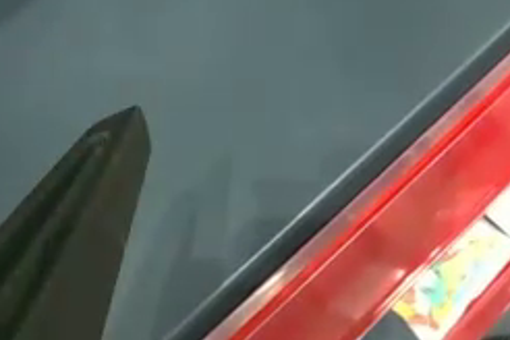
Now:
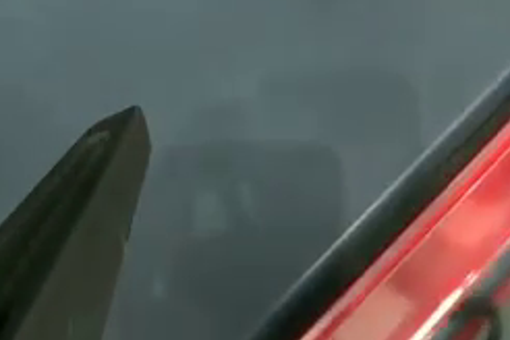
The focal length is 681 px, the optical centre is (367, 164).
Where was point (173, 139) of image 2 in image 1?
[211, 87]
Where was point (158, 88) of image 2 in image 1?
[201, 47]
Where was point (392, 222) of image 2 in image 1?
[395, 150]
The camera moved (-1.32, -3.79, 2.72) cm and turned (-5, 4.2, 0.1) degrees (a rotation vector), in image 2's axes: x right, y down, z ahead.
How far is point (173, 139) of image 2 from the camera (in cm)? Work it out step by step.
Same point in image 1: (211, 87)
Lens distortion: small
Corrected for the turn = (211, 87) rotated by (5, -4.2, -0.1) degrees = (155, 24)
Shift in y = 24 − 139 = -115 px
Pixels from centre = 24 − 164 = -140 px
Depth = (focal length × move down − pixels from centre × move ahead) ÷ shift = (681 × (-3.79) − (-140) × 2.72) ÷ (-115) = (-2580.99 − (-380.8)) ÷ (-115) = -2200.19 ÷ (-115) = 19.1 cm
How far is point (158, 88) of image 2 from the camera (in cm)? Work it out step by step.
Same point in image 1: (201, 47)
Lens distortion: small
Corrected for the turn = (201, 47) rotated by (5, -4.2, -0.1) degrees = (143, -18)
Shift in y = -18 − 88 = -106 px
Pixels from centre = -18 − 164 = -182 px
Depth = (focal length × move down − pixels from centre × move ahead) ÷ shift = (681 × (-3.79) − (-182) × 2.72) ÷ (-106) = (-2580.99 − (-495.04)) ÷ (-106) = -2085.95 ÷ (-106) = 19.7 cm
